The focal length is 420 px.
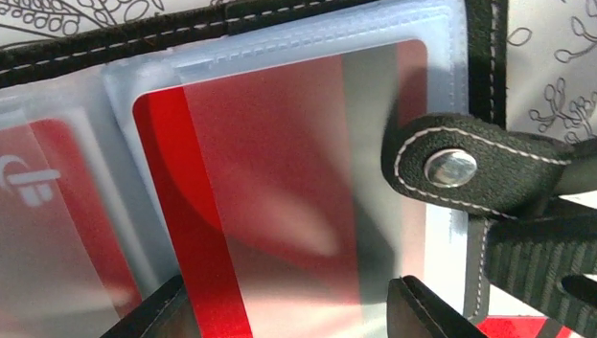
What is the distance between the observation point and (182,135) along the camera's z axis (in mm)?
72

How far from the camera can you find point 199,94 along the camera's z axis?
7.0 centimetres

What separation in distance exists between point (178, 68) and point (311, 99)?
0.079 ft

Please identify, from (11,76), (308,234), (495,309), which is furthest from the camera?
(495,309)

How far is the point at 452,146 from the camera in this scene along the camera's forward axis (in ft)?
0.260

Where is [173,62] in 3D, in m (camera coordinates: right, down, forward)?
(-0.021, -0.018, 0.069)

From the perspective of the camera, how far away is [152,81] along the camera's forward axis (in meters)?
0.068

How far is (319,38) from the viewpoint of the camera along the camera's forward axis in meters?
0.073

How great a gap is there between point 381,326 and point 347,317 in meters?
0.011

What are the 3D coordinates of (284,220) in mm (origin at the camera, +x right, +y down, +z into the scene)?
(-3, 10, 85)

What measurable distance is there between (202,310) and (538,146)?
0.077m

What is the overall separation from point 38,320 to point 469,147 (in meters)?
0.092

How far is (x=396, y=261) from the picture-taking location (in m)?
0.100

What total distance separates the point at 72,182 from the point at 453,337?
70 mm

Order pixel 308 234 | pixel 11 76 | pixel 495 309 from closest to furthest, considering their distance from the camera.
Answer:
pixel 11 76 < pixel 308 234 < pixel 495 309

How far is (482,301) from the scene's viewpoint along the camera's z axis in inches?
4.76

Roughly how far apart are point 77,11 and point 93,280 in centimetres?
5.2

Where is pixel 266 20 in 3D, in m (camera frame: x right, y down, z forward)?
(-0.006, -0.028, 0.076)

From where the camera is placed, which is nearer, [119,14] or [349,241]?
[119,14]

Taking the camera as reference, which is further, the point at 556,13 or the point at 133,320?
the point at 556,13

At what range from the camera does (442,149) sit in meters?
0.080

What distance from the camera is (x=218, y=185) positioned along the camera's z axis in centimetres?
7.8

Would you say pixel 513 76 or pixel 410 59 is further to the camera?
pixel 513 76
